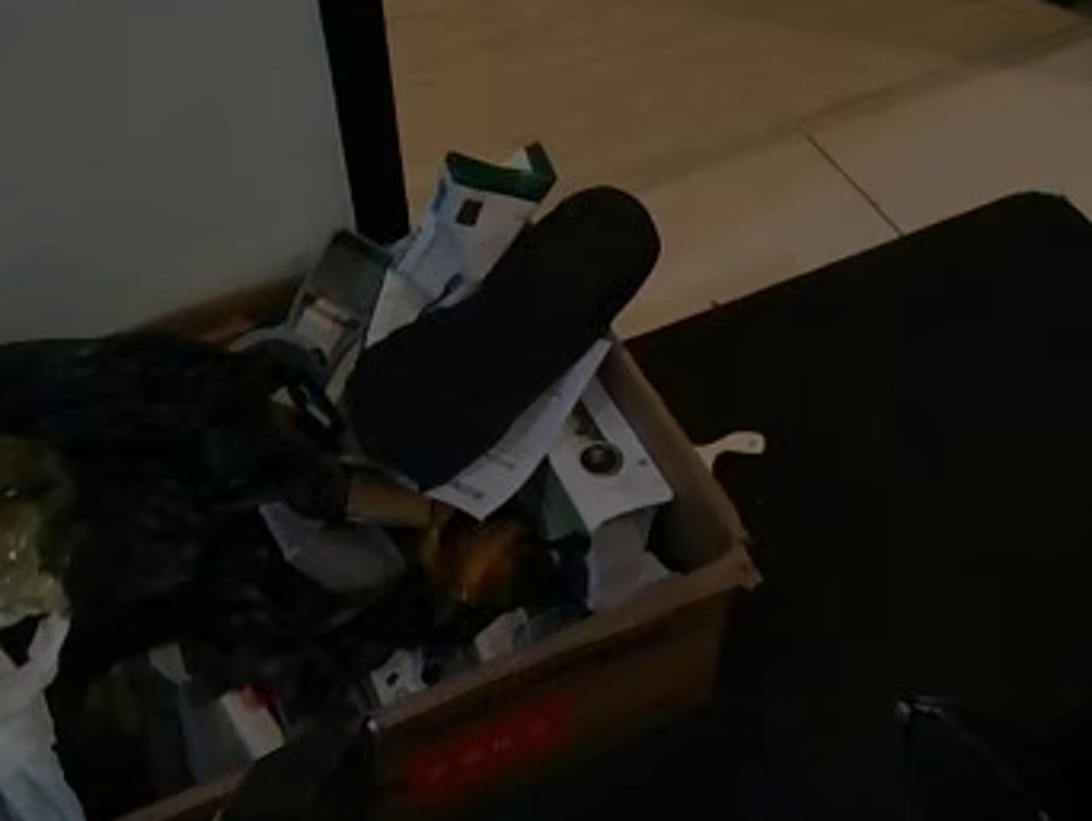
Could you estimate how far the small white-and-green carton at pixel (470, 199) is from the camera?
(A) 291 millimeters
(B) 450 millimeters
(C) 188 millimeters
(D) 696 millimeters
(D)

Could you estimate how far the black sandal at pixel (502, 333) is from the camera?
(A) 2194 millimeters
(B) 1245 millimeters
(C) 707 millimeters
(C)

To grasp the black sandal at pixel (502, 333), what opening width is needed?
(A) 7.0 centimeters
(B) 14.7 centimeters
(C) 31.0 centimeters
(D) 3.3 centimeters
(A)

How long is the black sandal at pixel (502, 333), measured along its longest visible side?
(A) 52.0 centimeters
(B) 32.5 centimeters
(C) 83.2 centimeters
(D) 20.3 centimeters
(D)

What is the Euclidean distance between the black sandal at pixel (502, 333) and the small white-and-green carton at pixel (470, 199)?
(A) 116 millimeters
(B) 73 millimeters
(B)

